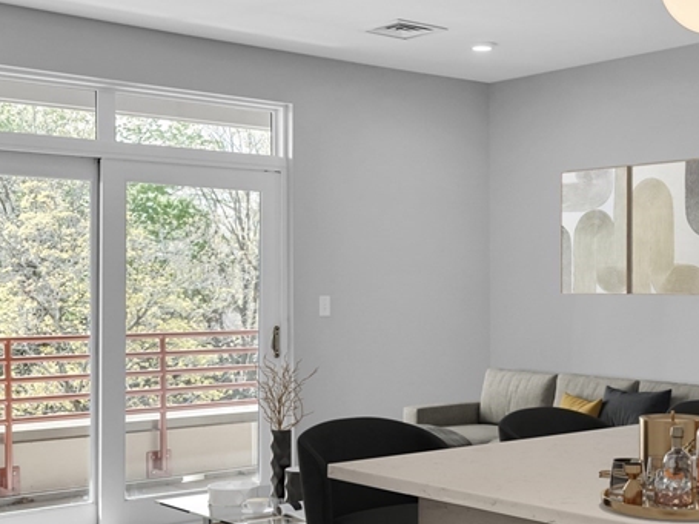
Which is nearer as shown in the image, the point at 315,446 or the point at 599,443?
the point at 599,443

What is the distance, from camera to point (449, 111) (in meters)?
7.35

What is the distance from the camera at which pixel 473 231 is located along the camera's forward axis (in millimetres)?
7437

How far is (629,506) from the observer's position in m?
1.75

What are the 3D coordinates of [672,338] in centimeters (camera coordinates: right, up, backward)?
(188, -45, -622)

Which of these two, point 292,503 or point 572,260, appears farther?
point 572,260

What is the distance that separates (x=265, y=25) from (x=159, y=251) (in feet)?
4.45

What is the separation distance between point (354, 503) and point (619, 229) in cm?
391

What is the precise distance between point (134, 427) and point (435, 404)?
186 centimetres

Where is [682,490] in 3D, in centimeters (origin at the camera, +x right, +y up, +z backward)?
(54, -37, -173)

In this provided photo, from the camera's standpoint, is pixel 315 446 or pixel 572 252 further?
pixel 572 252

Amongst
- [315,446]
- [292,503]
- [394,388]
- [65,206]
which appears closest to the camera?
[315,446]

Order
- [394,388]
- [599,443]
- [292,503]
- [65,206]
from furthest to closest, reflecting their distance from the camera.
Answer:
[394,388]
[65,206]
[292,503]
[599,443]

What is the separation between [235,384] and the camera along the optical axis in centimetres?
644

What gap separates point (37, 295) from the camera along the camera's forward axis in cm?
583

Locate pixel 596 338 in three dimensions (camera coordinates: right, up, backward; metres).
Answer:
(1.53, -0.48, -6.68)

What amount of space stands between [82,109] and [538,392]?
3.05 metres

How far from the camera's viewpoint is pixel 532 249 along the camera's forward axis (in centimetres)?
717

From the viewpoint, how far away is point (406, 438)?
10.8 feet

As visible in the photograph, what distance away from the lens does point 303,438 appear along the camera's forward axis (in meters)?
3.08

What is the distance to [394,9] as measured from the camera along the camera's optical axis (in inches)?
219

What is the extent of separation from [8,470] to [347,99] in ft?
9.53

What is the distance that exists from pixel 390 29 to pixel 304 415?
90.3 inches
